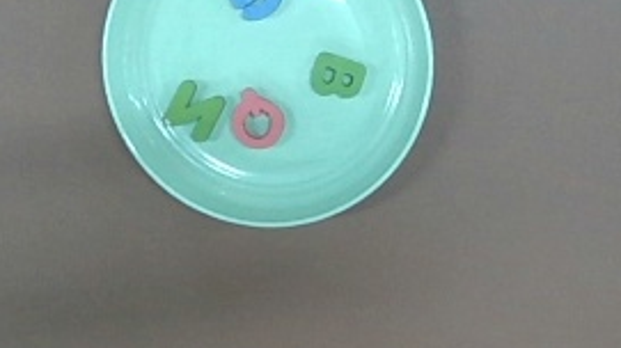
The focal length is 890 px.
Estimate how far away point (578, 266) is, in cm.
57.5
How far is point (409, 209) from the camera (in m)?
0.57
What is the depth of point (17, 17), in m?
0.55
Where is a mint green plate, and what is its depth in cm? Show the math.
Pixel: (266, 44)
Opposite edges: (101, 60), (431, 60)
Apparent span = 431 - 101 = 330 px
Actual span ≈ 19.6 cm
Distance from the camera = focal length × actual span / apparent span = 890 × 19.6 / 330 = 52.9 cm
